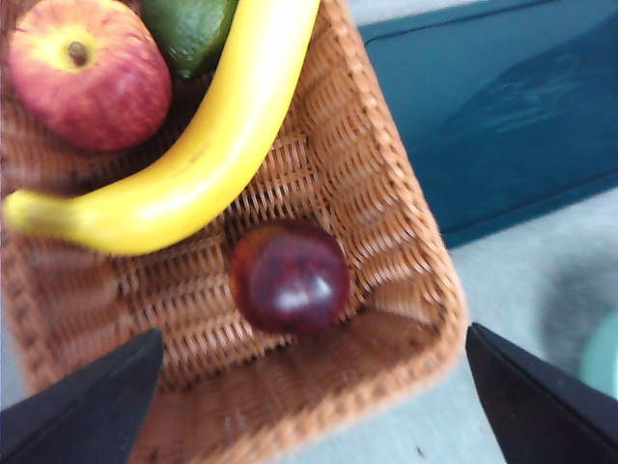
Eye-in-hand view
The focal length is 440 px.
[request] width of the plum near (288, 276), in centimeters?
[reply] About 5.9 cm across.
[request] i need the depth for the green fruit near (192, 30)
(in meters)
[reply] It's about 0.231 m away.
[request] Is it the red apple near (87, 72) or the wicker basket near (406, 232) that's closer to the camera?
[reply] The red apple is closest.
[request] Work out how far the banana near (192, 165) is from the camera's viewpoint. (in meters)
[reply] 0.221 m.
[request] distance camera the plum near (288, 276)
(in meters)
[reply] It's about 0.201 m away.
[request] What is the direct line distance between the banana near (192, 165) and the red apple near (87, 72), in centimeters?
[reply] My estimate is 6.0 cm.
